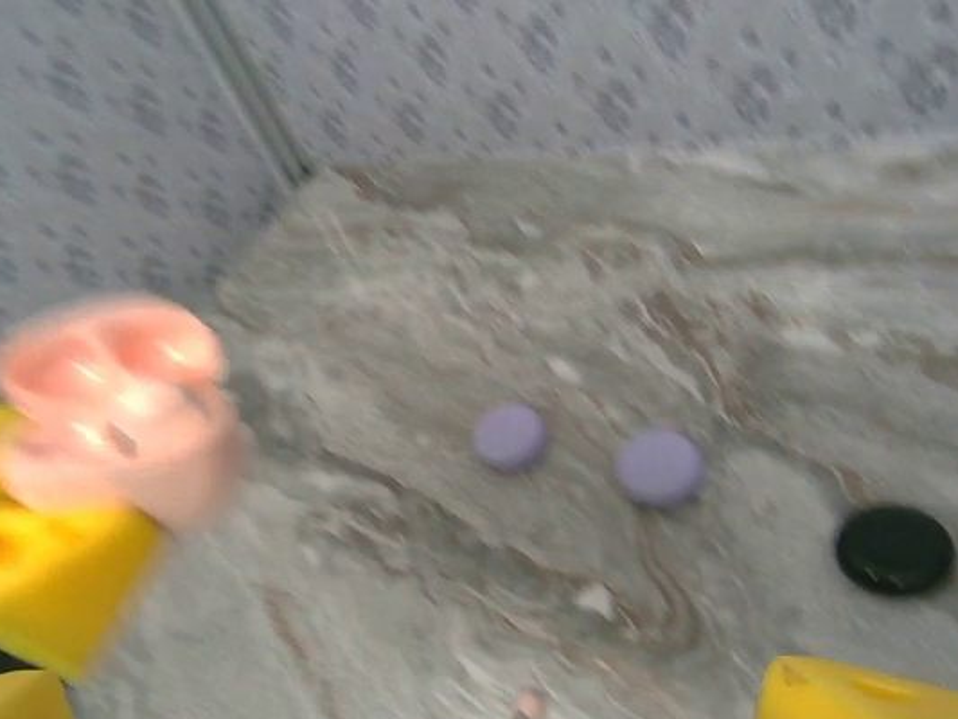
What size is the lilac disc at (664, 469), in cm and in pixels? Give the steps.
Physical size ≈ 4.9 cm
Opposite edges: (615, 469), (703, 469)
Size in the image = 703 - 615 = 88 px
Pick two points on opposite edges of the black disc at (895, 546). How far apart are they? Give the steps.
Physical size ≈ 4.5 cm
Opposite edges: (895, 505), (895, 594)
Size in the image = 594 - 505 = 89 px
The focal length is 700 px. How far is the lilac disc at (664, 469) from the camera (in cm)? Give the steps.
Depth = focal length · physical size / size in the image = 700 · 4.9 / 88 = 39.0 cm
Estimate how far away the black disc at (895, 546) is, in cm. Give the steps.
Depth = focal length · physical size / size in the image = 700 · 4.5 / 89 = 35.4 cm
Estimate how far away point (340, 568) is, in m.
0.480
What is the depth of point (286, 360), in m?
0.649
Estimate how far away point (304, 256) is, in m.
0.750
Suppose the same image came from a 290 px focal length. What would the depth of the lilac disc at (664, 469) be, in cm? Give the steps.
Depth = focal length · physical size / size in the image = 290 · 4.9 / 88 = 16.1 cm
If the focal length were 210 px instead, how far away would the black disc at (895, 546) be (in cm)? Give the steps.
Depth = focal length · physical size / size in the image = 210 · 4.5 / 89 = 10.6 cm
